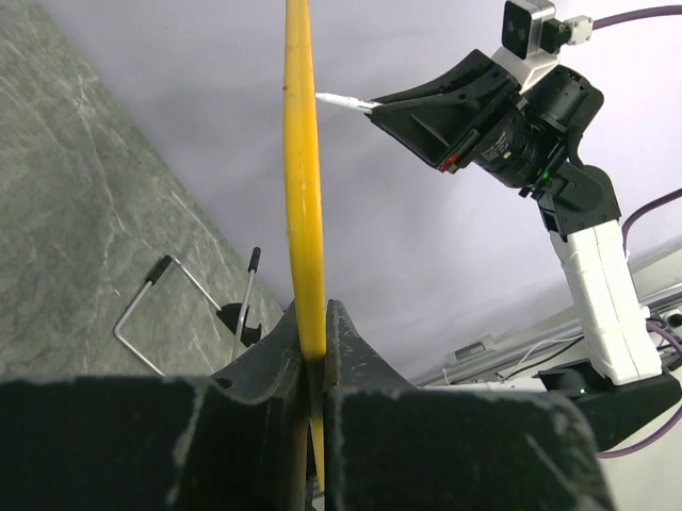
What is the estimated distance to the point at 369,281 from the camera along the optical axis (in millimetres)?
789

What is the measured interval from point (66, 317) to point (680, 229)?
959 millimetres

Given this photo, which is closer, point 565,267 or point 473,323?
point 565,267

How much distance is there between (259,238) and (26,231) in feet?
1.29

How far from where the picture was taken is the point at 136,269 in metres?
0.47

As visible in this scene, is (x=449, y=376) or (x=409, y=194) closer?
(x=409, y=194)

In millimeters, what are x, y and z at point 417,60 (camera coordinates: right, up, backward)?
(111, 284, -593)

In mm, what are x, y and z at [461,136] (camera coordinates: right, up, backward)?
(110, 109, -374)

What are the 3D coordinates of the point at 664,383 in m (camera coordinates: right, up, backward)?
(0.336, -0.130, -0.426)

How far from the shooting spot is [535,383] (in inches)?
19.65

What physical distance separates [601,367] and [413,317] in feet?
1.32

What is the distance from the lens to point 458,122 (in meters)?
0.37

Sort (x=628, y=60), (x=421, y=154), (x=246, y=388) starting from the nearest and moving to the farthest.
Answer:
(x=246, y=388) → (x=421, y=154) → (x=628, y=60)

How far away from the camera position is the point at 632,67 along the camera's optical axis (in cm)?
60.4

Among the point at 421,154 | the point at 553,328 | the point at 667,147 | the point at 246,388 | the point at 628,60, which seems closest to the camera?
the point at 246,388

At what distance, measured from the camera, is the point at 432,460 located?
0.03 metres

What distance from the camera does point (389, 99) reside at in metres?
0.36

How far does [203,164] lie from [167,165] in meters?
0.05

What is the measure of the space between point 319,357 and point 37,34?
0.61 meters

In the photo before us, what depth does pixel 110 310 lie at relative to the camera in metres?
0.41

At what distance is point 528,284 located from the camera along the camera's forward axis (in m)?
0.81

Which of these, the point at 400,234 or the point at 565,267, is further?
the point at 400,234

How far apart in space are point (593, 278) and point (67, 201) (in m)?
0.55
